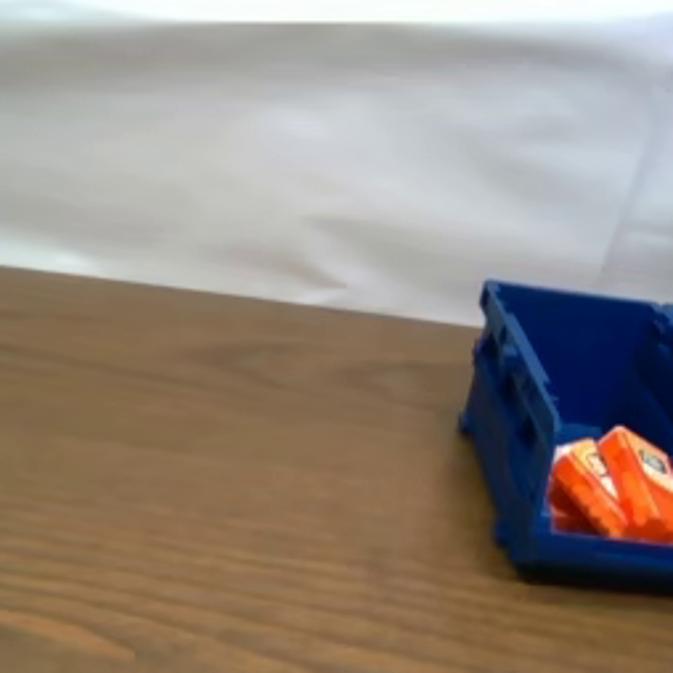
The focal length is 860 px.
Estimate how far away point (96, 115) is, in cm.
55.7
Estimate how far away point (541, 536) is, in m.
0.358
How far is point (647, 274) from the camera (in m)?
0.577
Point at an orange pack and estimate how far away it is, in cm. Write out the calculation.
Location: (661, 512)
Opposite edges: (618, 426), (667, 541)
Span in pixels = √((667 − 618)² + (541 − 426)²) = 125 px
Real span ≈ 5.6 cm
Depth = focal length × real span / span in pixels = 860 × 5.6 / 125 = 38.5 cm
